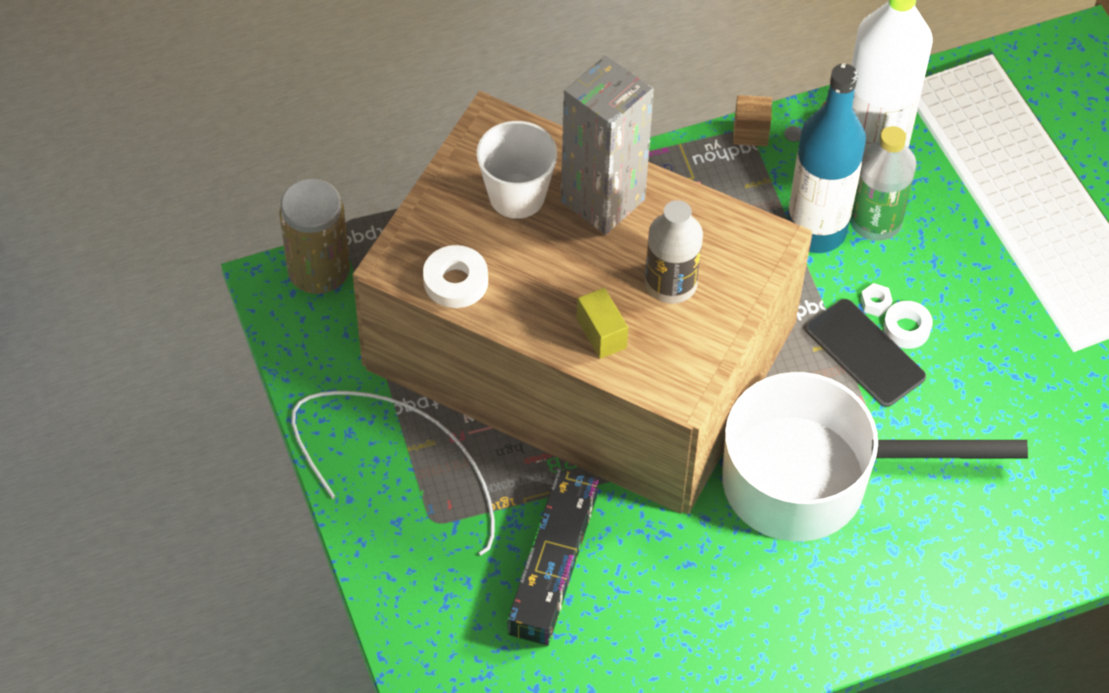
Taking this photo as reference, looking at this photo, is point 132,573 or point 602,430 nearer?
point 602,430

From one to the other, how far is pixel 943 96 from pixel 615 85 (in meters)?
0.645

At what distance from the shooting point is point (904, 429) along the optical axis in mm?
2815

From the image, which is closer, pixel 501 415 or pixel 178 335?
pixel 501 415

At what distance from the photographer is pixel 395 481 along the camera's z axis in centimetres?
276.8

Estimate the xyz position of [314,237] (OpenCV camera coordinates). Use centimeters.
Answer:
(-28.0, -12.7, 280.2)

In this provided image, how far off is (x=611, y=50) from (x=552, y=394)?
1443 millimetres

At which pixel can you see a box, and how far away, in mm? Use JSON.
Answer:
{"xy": [606, 144], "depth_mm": 2589}

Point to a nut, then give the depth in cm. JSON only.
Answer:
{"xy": [878, 294], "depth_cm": 290.8}

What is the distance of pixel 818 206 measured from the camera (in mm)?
2868

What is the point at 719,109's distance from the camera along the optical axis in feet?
12.942

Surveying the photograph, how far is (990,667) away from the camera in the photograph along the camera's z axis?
3.410 m

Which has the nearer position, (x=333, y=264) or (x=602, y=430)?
(x=602, y=430)

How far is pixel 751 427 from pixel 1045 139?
57.4 centimetres

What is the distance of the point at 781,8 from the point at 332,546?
5.533 feet

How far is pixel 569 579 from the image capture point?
8.837 ft

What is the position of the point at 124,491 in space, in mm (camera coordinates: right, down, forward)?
(-635, 214, 3545)

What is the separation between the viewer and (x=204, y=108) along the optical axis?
3.931 metres

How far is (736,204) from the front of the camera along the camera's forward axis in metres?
2.750
